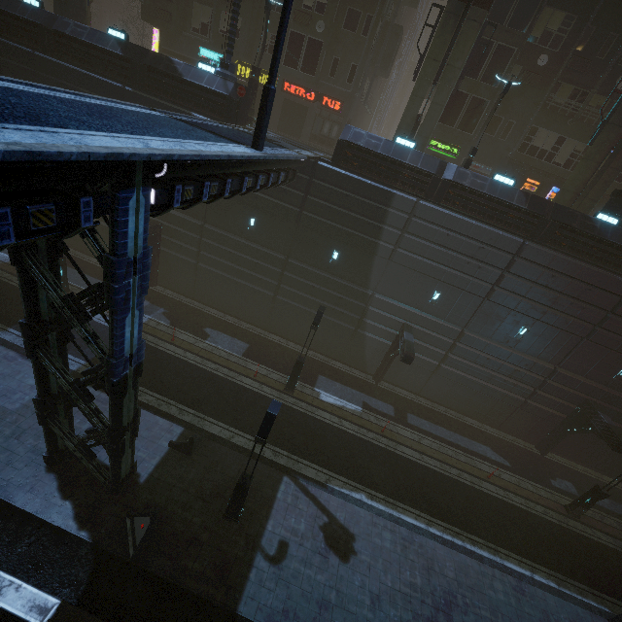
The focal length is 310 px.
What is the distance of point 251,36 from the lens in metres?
24.2

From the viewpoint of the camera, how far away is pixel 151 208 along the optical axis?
789 centimetres

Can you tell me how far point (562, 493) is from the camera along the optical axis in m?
18.8

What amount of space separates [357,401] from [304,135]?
22461mm

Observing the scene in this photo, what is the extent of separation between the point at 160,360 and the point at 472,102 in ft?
88.8

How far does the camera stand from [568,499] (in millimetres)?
18516

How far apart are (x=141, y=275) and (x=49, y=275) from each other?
2.77 m

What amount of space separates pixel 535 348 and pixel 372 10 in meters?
25.9

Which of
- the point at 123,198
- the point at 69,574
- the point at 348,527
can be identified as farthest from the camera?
the point at 348,527

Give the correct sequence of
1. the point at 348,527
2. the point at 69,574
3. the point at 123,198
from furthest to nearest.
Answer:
the point at 348,527
the point at 69,574
the point at 123,198

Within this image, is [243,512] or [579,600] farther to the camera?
[579,600]

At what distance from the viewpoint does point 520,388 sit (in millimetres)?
20062

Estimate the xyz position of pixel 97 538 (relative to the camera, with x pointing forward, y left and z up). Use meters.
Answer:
(10.30, 7.07, -7.55)

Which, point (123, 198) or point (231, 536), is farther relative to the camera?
point (231, 536)

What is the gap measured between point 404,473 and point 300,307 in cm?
1156

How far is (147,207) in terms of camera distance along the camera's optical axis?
700 centimetres

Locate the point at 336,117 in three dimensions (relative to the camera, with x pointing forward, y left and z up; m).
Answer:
(26.08, -2.16, 16.26)

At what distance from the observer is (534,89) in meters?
22.2

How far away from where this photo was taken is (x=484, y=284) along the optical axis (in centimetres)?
1786

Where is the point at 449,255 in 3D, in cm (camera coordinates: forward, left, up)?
(1759, -783, 316)

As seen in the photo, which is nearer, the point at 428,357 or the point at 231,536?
the point at 231,536

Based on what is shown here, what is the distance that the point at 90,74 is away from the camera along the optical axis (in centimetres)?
1798

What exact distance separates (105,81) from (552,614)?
34151 millimetres
